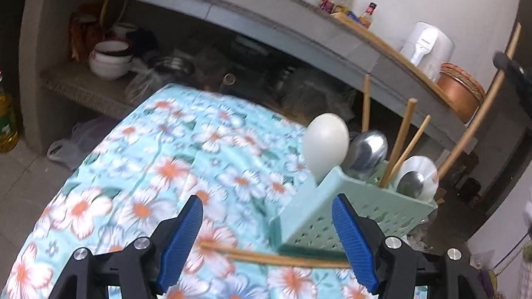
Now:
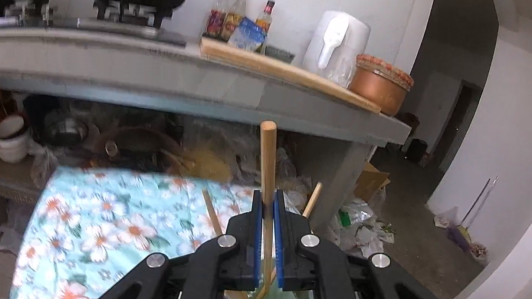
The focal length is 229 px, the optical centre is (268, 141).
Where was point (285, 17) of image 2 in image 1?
[383, 22]
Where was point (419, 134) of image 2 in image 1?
[475, 173]
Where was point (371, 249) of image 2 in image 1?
hidden
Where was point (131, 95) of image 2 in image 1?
[274, 33]
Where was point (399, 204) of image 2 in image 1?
[443, 233]
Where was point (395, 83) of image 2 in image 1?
[471, 92]
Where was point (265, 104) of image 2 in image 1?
[375, 73]
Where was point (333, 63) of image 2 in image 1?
[420, 68]
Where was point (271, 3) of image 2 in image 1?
[373, 5]
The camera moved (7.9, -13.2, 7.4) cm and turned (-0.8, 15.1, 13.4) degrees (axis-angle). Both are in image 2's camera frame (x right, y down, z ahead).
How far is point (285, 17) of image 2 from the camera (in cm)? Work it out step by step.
Match in image 1: (383, 22)
Lens distortion: too large to triangulate
Depth by eye ~ 89.4 cm
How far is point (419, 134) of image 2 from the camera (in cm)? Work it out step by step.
Match in image 1: (475, 173)
Lens distortion: too large to triangulate
Depth by eye ~ 406.3 cm
